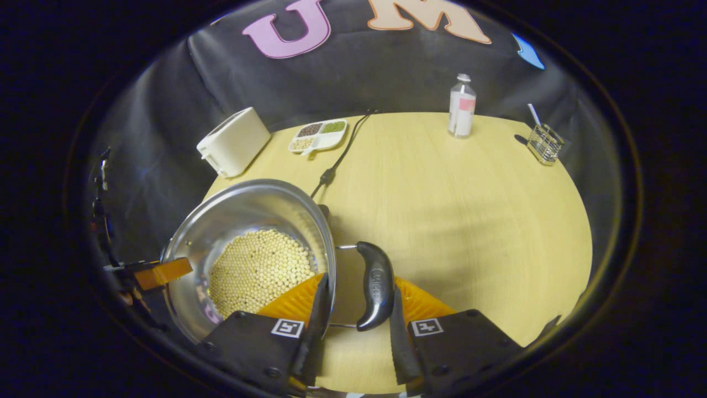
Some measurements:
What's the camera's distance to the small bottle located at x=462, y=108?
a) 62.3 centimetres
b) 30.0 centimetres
b
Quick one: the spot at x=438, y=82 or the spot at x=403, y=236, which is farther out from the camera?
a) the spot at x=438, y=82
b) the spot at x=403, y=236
a
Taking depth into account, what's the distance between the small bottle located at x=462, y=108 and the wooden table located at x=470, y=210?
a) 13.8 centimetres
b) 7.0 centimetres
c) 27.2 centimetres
c
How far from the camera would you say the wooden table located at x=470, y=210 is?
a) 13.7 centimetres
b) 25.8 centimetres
b
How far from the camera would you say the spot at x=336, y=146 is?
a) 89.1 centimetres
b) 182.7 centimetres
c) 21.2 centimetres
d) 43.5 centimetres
d
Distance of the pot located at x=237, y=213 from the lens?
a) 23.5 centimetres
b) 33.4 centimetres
a
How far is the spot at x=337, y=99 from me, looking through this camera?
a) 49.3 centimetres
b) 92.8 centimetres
a
